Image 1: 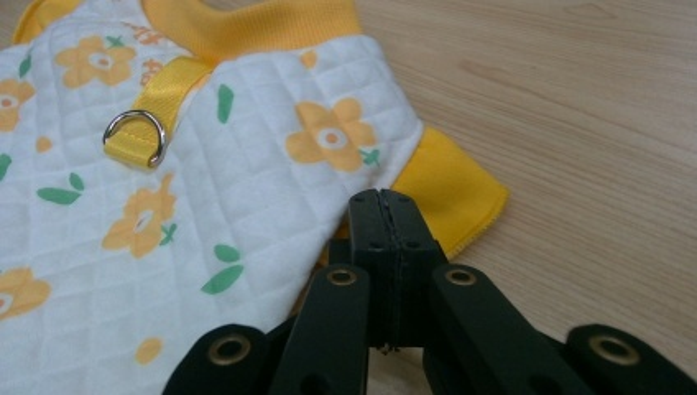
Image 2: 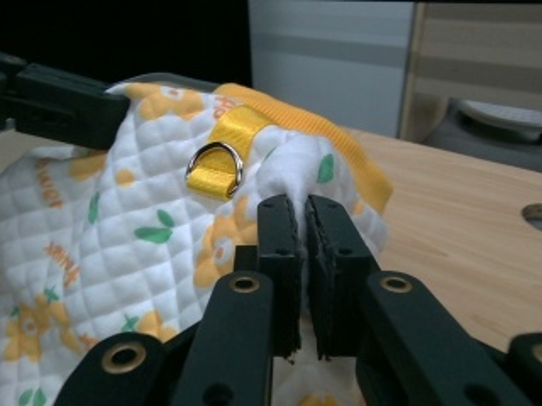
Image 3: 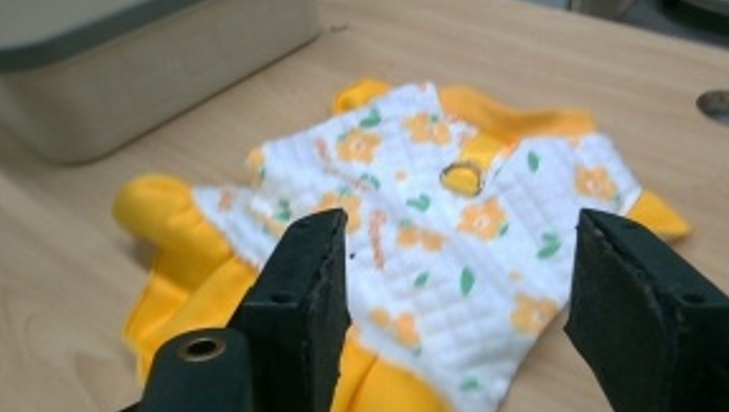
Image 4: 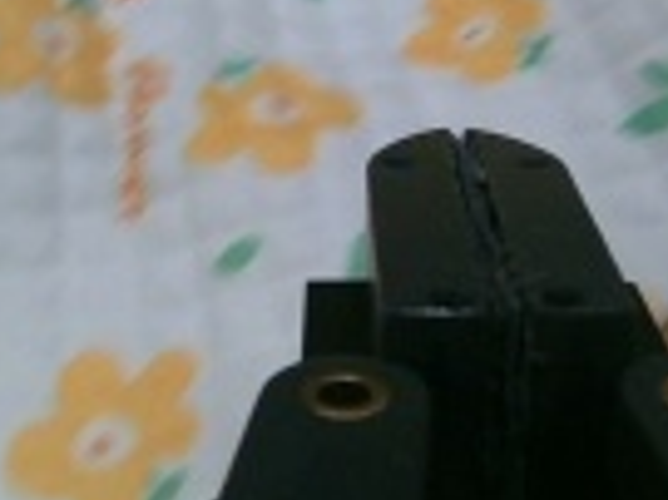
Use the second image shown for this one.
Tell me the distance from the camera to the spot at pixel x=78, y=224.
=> 16.3 centimeters.
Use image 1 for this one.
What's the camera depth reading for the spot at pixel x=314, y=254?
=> 9.5 centimeters.
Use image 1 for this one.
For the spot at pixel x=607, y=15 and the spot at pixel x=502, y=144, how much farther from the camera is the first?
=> 3.0 centimeters.
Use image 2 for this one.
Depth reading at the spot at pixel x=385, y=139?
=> 49.5 centimeters.
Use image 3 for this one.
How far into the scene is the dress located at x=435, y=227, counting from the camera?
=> 28.0 centimeters.
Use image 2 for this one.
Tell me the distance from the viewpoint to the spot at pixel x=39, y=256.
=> 16.4 centimeters.
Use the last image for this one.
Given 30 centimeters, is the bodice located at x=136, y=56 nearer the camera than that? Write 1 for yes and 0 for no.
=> 1
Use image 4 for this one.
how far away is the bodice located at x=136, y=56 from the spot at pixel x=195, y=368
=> 6.5 centimeters.
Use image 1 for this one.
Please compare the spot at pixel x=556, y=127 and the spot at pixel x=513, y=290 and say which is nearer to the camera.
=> The spot at pixel x=513, y=290.
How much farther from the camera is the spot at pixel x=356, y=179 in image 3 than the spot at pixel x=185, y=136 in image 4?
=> 12.5 centimeters.
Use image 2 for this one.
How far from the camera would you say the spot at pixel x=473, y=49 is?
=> 117.5 centimeters.
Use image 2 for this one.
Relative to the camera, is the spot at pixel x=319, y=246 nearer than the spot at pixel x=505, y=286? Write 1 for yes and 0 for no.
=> 1
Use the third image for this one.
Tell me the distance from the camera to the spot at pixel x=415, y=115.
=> 34.6 centimeters.
